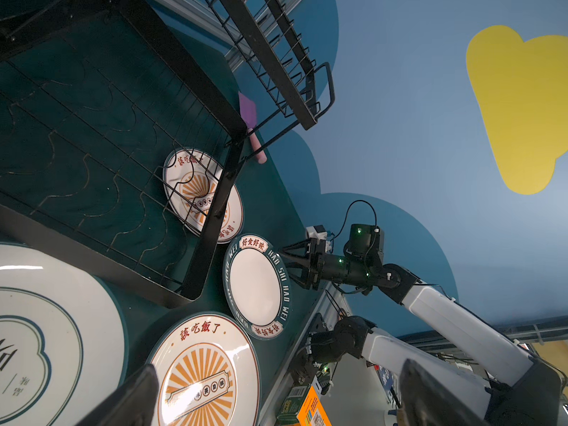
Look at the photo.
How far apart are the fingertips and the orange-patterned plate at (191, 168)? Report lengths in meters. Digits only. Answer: 0.413
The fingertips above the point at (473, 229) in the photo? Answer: no
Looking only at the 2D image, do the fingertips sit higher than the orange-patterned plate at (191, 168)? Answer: no
